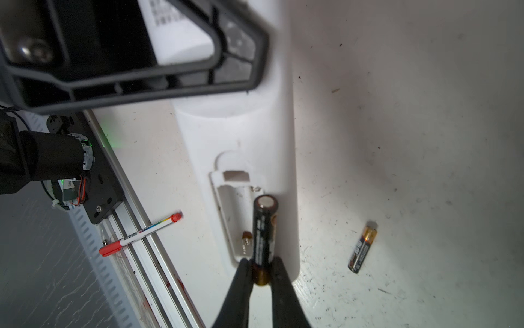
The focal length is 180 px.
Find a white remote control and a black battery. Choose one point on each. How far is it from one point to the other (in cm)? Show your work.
White remote control: pixel (255, 142), depth ≈ 6.9 cm
Black battery: pixel (264, 233), depth ≈ 7.8 cm
Difference in the image plane ≈ 3.5 cm
Depth difference = 7.8 - 6.9 = 0.9 cm
Distance = √(difference in the image plane² + depth difference²) = √(3.5² + 0.9²) = 3.6 cm
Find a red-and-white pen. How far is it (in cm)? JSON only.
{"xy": [139, 234], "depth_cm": 25.2}
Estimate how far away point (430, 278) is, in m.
0.165
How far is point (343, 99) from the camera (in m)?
0.187
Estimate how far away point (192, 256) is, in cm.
24.2
